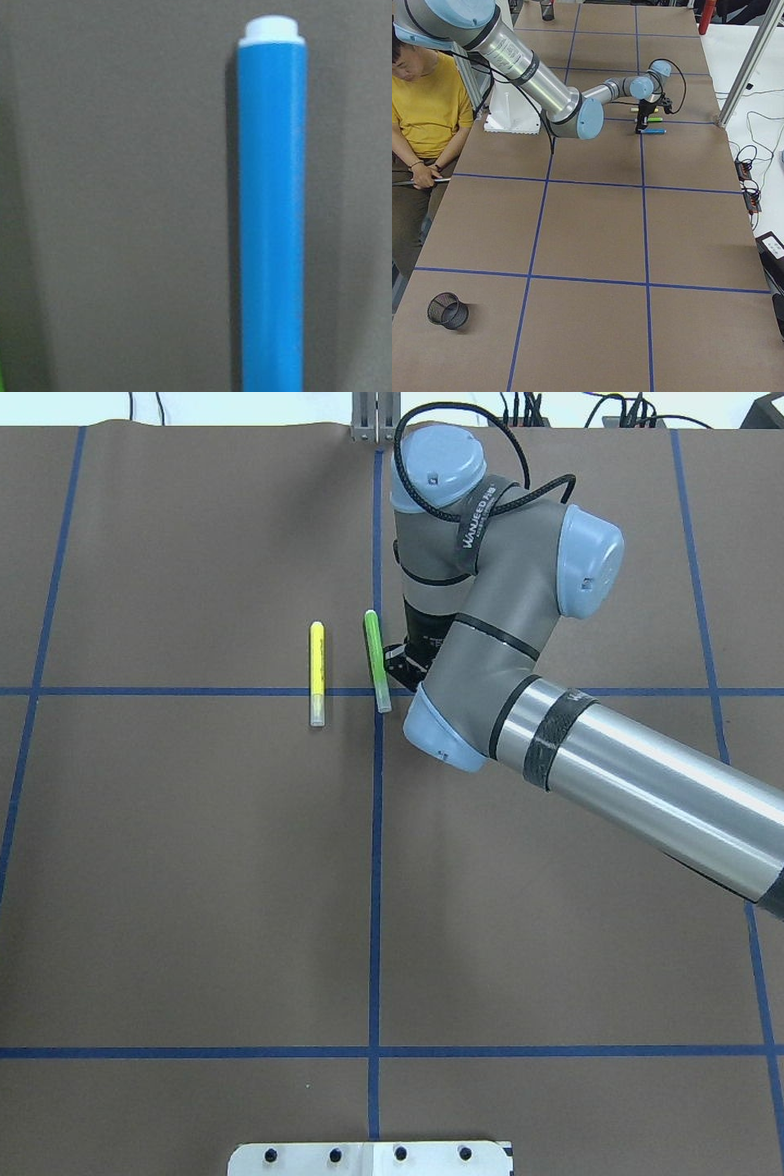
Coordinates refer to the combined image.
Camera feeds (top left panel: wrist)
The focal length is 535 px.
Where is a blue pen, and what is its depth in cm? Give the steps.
Location: (273, 238)
Edge pixels: (240, 260), (303, 260)
Apparent size = 303 − 240 = 63 px
Actual size ≈ 1.5 cm
Distance from the camera = focal length × actual size / apparent size = 535 × 1.5 / 63 = 12.7 cm
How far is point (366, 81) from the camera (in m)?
0.134
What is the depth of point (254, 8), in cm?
12.9
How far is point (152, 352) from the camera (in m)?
0.143
